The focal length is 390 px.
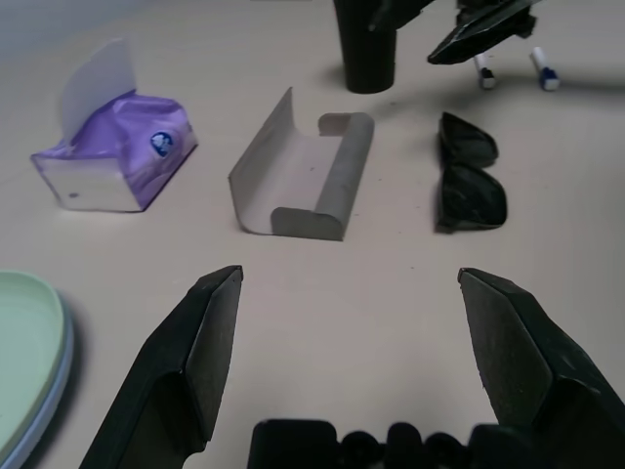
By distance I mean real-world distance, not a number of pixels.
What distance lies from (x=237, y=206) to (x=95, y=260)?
12.7cm

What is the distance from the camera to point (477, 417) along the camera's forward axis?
0.178 m

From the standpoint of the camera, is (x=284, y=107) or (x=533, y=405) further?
(x=284, y=107)

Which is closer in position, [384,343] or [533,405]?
[533,405]

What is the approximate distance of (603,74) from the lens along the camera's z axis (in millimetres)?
399

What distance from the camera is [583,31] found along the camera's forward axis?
0.488 meters

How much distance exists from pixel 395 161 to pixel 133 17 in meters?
0.997

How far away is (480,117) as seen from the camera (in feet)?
1.227

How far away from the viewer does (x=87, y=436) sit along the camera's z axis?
0.200m

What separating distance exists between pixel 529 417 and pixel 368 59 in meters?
0.413

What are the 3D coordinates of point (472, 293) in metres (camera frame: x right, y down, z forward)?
(0.046, 0.018, 0.110)

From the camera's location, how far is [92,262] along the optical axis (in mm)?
303

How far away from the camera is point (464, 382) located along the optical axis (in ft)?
0.628

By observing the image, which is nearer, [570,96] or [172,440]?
[172,440]

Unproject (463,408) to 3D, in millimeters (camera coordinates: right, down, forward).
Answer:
(73, 85, 182)

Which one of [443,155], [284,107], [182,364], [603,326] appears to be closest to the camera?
[182,364]

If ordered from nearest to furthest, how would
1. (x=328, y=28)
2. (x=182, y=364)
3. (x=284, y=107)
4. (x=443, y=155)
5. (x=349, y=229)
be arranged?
(x=182, y=364)
(x=349, y=229)
(x=443, y=155)
(x=284, y=107)
(x=328, y=28)

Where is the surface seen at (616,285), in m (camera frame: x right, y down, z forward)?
(0.174, 0.031, 0.217)

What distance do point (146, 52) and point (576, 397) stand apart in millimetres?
841

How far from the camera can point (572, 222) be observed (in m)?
0.257

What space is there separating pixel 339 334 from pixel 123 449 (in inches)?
6.72

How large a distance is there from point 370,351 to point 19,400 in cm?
19.1

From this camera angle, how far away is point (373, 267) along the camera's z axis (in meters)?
0.257
